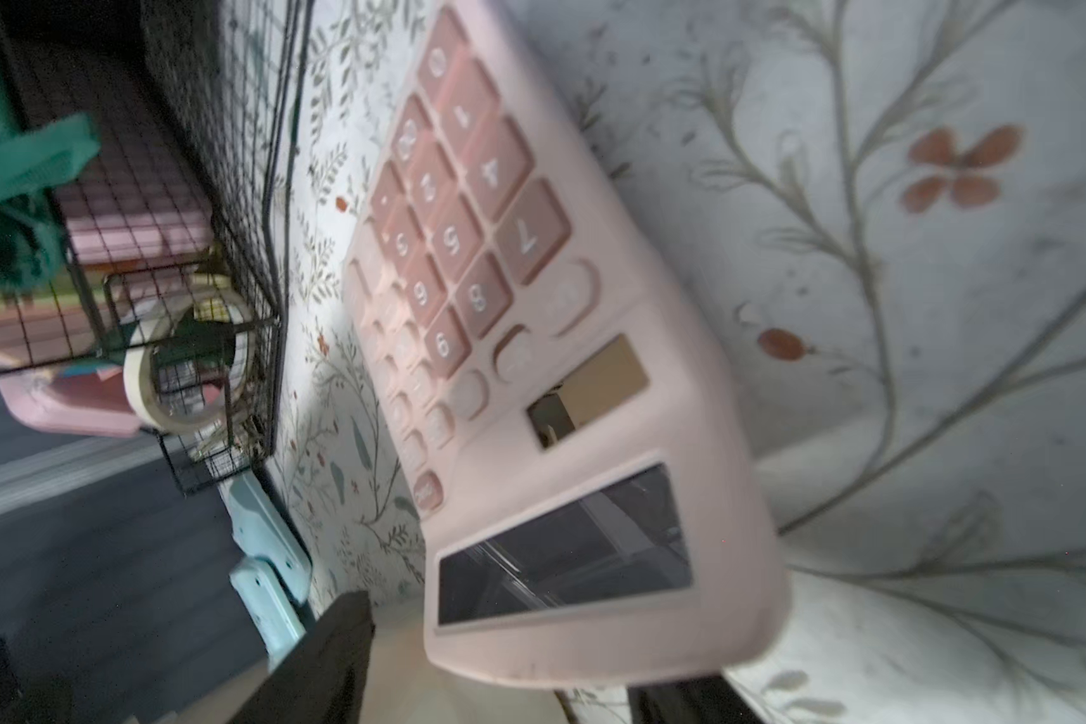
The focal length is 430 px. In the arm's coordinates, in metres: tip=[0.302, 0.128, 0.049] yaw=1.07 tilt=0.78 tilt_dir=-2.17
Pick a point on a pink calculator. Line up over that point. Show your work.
Pink calculator: pixel (545, 360)
Spot straight below the gripper: (609, 512)
Gap right in the picture: about -0.002 m
Gap up in the picture: about 0.052 m
Picture right, in the arm's axes = (cos(yaw), sin(yaw)) = (cos(1.07), sin(1.07)) = (0.480, 0.877)
Picture up, in the arm's axes = (-sin(yaw), cos(yaw)) = (-0.877, 0.480)
Move = gap right * picture right + gap up * picture up = -0.002 * (0.480, 0.877) + 0.052 * (-0.877, 0.480) = (-0.047, 0.023) m
New position = tip + move = (0.302, 0.128) + (-0.047, 0.023) = (0.255, 0.151) m
Distance to move = sqrt((-0.047)^2 + 0.023^2) = 0.052 m
Already lined up (within 0.02 m)? 0.052 >= 0.02, so no
